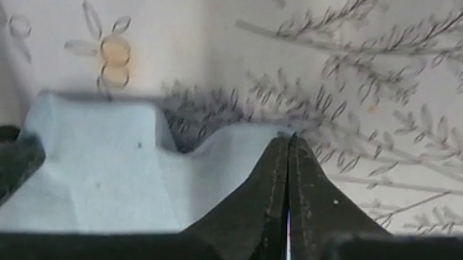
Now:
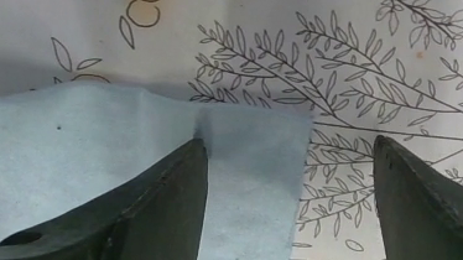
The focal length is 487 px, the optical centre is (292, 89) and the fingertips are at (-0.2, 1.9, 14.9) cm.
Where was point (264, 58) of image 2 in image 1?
[223, 112]
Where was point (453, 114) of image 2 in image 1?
[415, 165]
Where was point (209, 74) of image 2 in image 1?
[178, 126]
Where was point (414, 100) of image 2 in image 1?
[372, 151]
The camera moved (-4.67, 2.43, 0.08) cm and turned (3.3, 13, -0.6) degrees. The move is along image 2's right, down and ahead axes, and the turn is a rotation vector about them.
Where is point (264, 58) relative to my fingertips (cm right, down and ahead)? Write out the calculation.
Match in image 1: (223, 112)
Lens distortion: small
With the camera's turn undone = (223, 112) rotated by (-3.3, -13, 0.6) degrees = (103, 141)
Shift in x = 103 - 264 = -161 px
Pixels from centre = 103 - 292 = -189 px
Depth = (focal length × move right - pixels from centre × move ahead) / shift = (487 × (-4.67) - (-189) × 0.08) / (-161) = (-2274.29 - (-15.12)) / (-161) = -2259.17 / (-161) = 14.0 cm
Right of the camera = (x - centre x) × depth / focal length = (264 - 292) × 14.0 / 487 = -0.8 cm
Down from the camera = (y - centre y) × depth / focal length = (58 - 89) × 14.0 / 487 = -0.9 cm
Offset = (right, down, depth) - fingertips = (-0.8, -0.9, 14.0) - (-0.2, 1.9, 14.9) = (-0.6, -2.8, -0.9) cm
Between the fingers? no
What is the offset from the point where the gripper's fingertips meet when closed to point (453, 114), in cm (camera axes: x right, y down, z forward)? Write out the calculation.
Match in image 1: (415, 165)
Lens distortion: small
With the camera's turn undone = (415, 165) rotated by (-3.3, -13, 0.6) degrees = (302, 192)
Shift in x = 302 - 453 = -151 px
Pixels from centre = 302 - 292 = 10 px
Depth = (focal length × move right - pixels from centre × move ahead) / shift = (487 × (-4.67) - 10 × 0.08) / (-151) = (-2274.29 - 0.8) / (-151) = -2275.09 / (-151) = 15.1 cm
Right of the camera = (x - centre x) × depth / focal length = (453 - 292) × 15.1 / 487 = 5.0 cm
Down from the camera = (y - centre y) × depth / focal length = (114 - 89) × 15.1 / 487 = 0.8 cm
Offset = (right, down, depth) - fingertips = (5.0, 0.8, 15.1) - (-0.2, 1.9, 14.9) = (5.2, -1.1, 0.2) cm
Between the fingers? no
